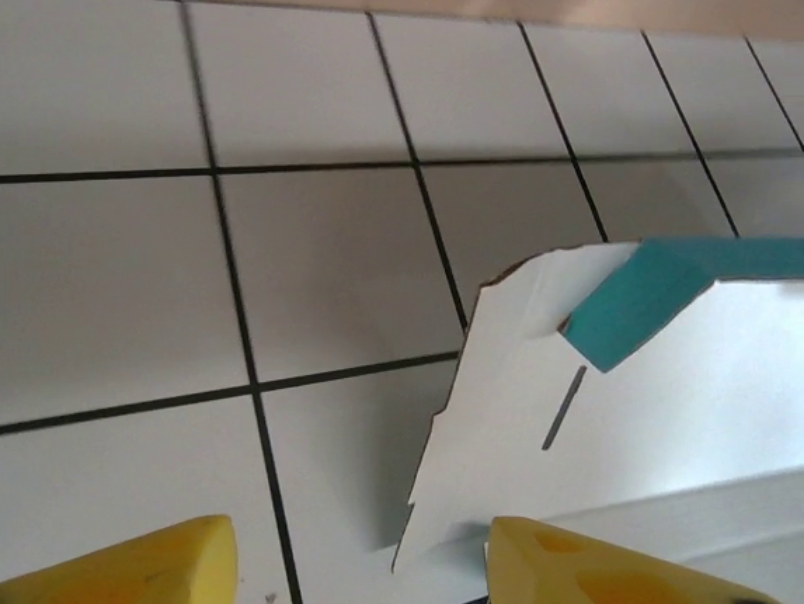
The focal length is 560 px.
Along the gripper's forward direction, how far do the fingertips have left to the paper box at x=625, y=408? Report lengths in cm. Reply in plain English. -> For the fingertips to be even with the paper box at x=625, y=408, the arm must advance 10.7 cm.
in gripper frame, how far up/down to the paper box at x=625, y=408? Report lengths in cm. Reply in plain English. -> For the arm to point straight at the paper box at x=625, y=408, its up/down shift in gripper coordinates is 4.3 cm down.
